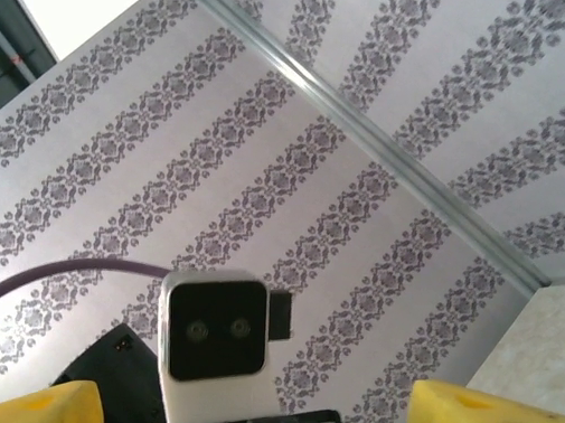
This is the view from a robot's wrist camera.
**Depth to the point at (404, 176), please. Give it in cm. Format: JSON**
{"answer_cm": 86.2}

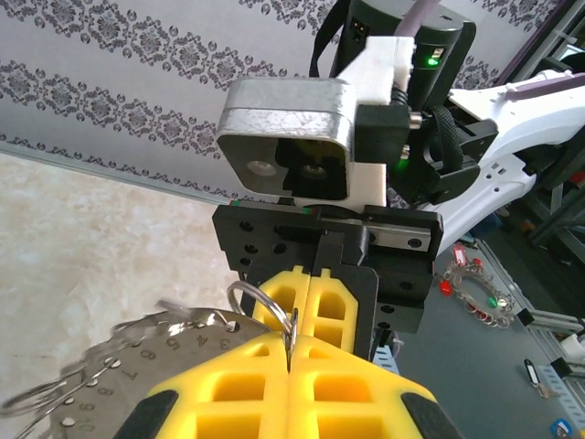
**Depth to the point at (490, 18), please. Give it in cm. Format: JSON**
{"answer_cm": 58.0}

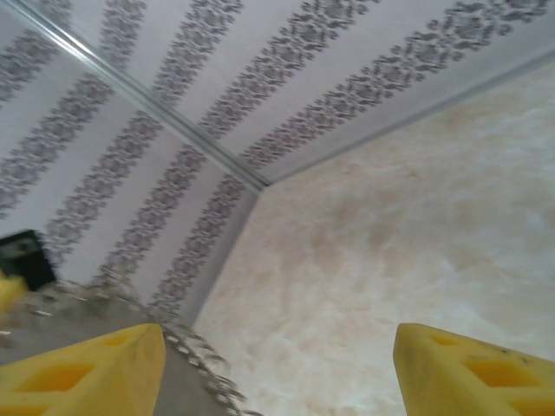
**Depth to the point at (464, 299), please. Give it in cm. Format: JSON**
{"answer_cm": 30.6}

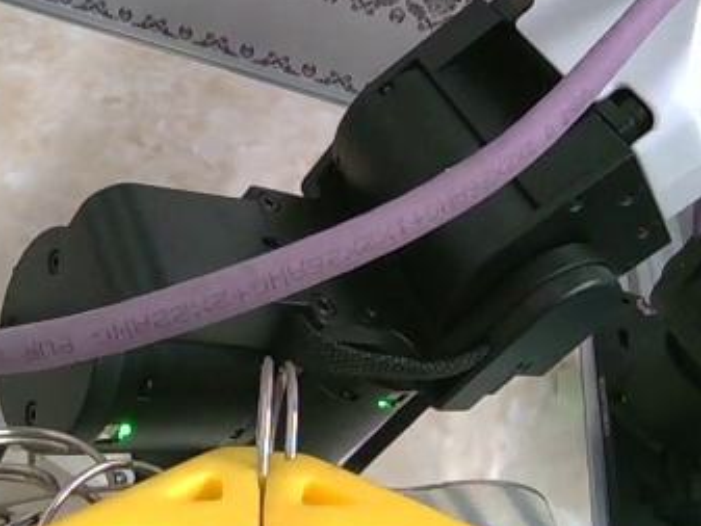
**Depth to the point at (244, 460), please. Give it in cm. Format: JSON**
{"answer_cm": 8.9}

